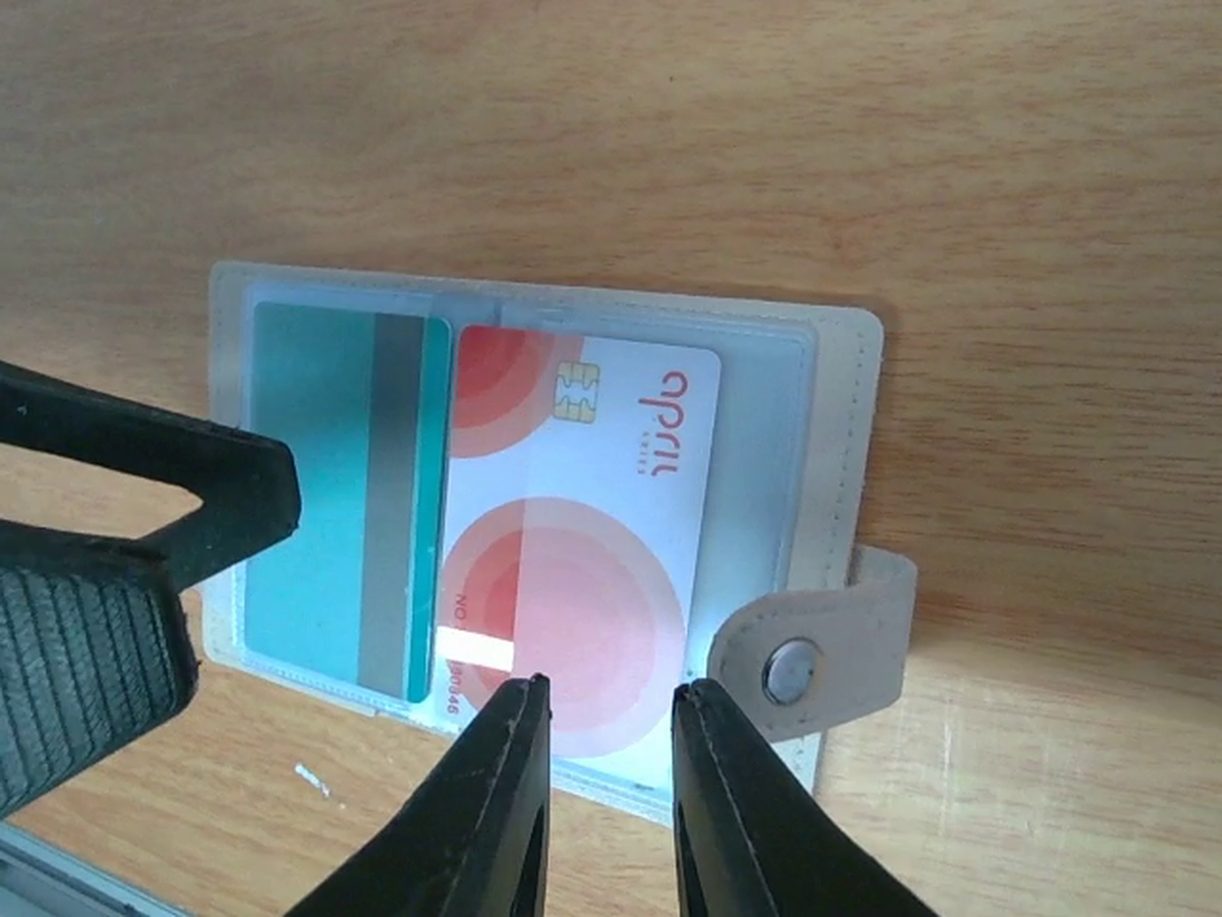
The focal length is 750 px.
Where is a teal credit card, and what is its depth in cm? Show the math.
Location: (350, 386)
Edges: (329, 676), (355, 312)
Apparent size = sqrt((355 - 329)^2 + (676 - 312)^2) = 365 px
Actual size ≈ 8.5 cm
Depth = focal length * actual size / apparent size = 750 * 8.5 / 365 = 17.5 cm
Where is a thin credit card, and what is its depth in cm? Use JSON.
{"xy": [579, 434], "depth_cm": 14.9}
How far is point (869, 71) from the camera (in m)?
0.13
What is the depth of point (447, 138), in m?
0.16
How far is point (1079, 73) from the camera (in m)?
0.12
